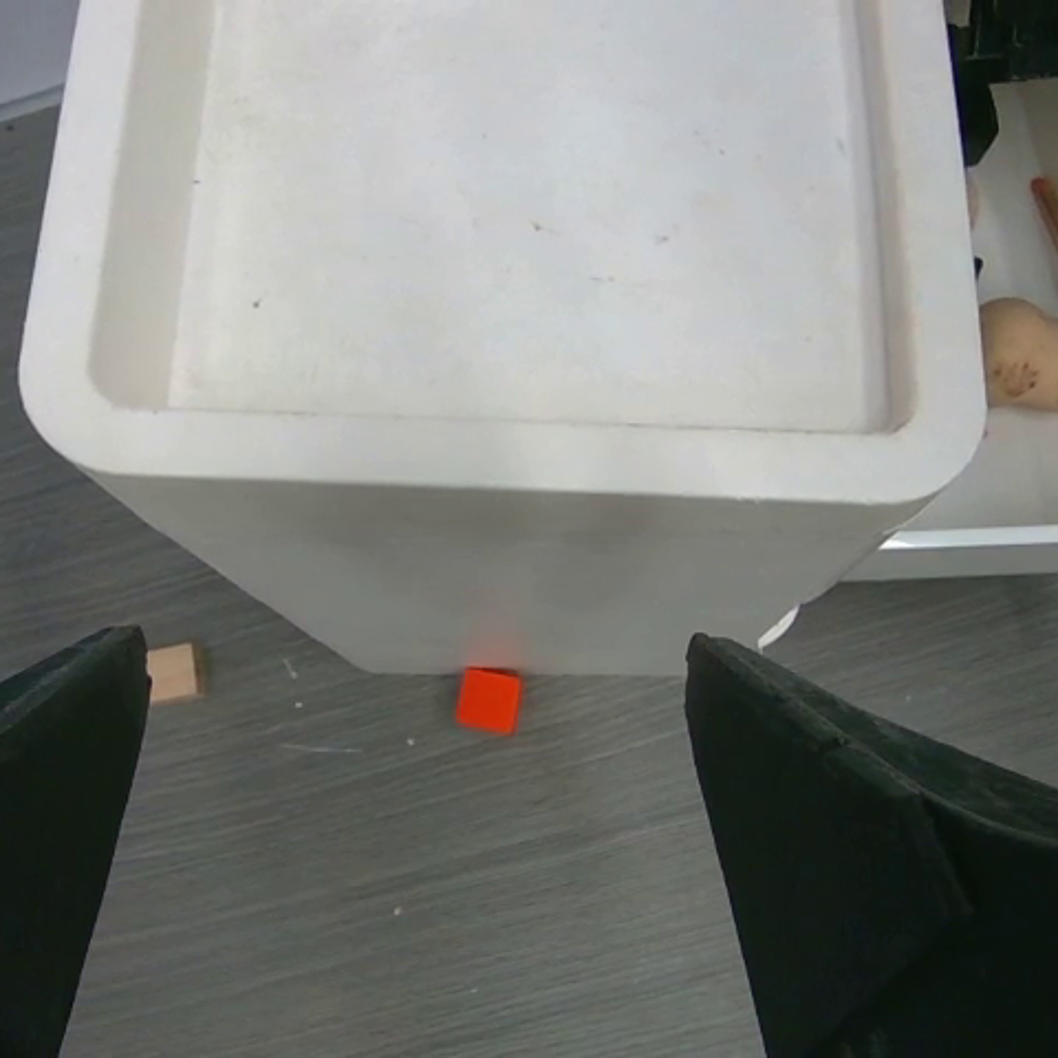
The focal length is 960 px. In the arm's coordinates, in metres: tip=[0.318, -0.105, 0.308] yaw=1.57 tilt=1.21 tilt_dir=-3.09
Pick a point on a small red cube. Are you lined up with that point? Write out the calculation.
Small red cube: pixel (490, 688)
Where the gripper would land if lowered vertically: (508, 787)
Gap right in the image ≈ -0.005 m
Gap up in the image ≈ 0.039 m
Image right, in the arm's axes = (cos(yaw), sin(yaw)) = (cos(1.57), sin(1.57)) = (0.001, 1.000)
Image up, in the arm's axes = (-sin(yaw), cos(yaw)) = (-1.000, 0.001)
Move = gap right × image right + gap up × image up = -0.005 × (0.001, 1.000) + 0.039 × (-1.000, 0.001) = (-0.039, -0.005) m
New position = tip + move = (0.318, -0.105) + (-0.039, -0.005) = (0.279, -0.110) m
Distance to move = √((-0.039)² + (-0.005)²) = 0.039 m
Lined up (within 0.02 m)? 0.039 ≥ 0.02, so no
